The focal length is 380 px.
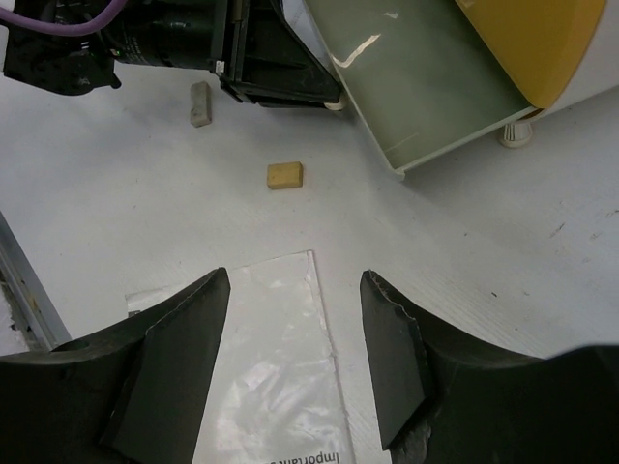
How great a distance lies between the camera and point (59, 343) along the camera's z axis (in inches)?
15.16

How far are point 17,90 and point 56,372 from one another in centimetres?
68.5

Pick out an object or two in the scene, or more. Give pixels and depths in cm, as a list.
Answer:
- open drawer (425,88): 34.5 cm
- plastic-covered notebook (261,377): 30.7 cm

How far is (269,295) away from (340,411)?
0.361ft

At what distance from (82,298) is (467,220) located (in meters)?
0.38

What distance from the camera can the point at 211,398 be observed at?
1.017ft

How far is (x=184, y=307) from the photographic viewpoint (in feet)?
0.33

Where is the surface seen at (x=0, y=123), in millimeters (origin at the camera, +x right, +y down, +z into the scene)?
(-445, -165, 539)

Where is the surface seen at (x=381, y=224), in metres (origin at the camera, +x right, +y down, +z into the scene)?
(0.062, -0.011, 0.325)

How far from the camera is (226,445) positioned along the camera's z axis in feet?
0.96

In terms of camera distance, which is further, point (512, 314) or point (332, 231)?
point (332, 231)

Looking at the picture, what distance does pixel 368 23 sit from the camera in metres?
0.37

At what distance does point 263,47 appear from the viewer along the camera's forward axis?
292 millimetres

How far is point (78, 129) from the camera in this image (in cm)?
48.5

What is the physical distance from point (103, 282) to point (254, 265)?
0.568ft

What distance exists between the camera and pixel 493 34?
0.780 ft

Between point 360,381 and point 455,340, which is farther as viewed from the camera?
point 360,381

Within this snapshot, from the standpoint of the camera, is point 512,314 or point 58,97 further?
point 58,97
